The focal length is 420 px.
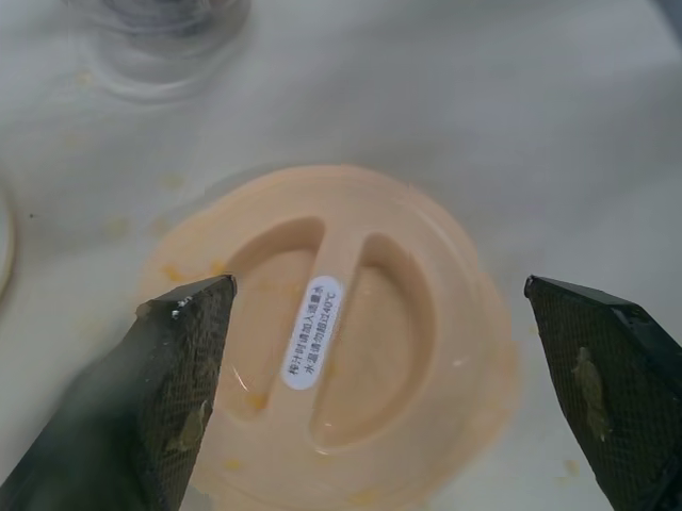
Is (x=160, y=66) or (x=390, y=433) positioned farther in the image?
(x=160, y=66)

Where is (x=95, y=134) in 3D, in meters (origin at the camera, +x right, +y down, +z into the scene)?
(-0.125, -0.062, 0.211)

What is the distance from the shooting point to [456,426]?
5.53 inches

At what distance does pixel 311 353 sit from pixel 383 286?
0.038 metres

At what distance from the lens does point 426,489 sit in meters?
0.136

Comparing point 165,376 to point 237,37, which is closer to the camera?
point 165,376

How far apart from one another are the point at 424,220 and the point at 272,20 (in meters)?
0.150

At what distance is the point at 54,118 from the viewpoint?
21.5 cm

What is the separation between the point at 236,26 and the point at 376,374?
19.1 centimetres

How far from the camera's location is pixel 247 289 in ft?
0.537

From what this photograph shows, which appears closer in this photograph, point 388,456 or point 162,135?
point 388,456

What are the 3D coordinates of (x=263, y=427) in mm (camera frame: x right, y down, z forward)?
(-26, 58, 140)

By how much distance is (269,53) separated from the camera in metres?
0.221

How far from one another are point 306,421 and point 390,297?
0.054 m

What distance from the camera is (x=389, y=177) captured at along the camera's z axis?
19.3 centimetres

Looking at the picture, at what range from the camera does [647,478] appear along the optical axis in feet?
0.199

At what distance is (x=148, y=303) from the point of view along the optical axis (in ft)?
0.247

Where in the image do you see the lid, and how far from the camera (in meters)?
[330,342], 0.146 meters
